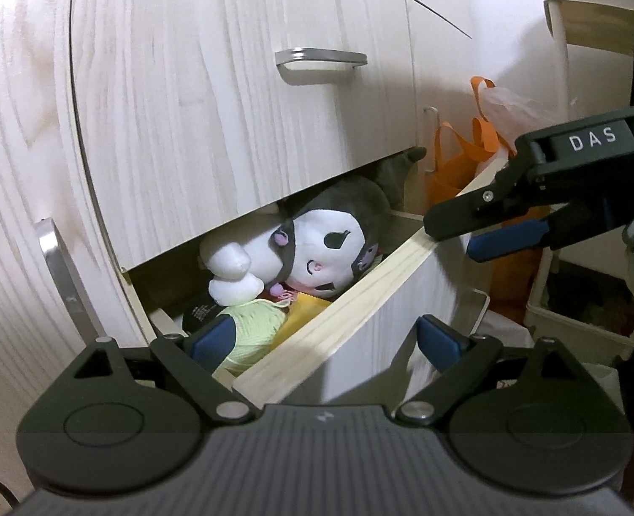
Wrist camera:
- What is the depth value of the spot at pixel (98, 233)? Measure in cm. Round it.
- 15 cm
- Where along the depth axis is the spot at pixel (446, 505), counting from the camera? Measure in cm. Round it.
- 4 cm
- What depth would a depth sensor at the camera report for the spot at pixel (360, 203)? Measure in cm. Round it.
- 32 cm
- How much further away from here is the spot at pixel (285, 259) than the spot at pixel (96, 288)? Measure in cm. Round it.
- 13 cm
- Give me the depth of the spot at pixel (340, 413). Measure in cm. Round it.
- 6 cm
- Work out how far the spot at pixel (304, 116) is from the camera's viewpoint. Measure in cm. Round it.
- 25 cm
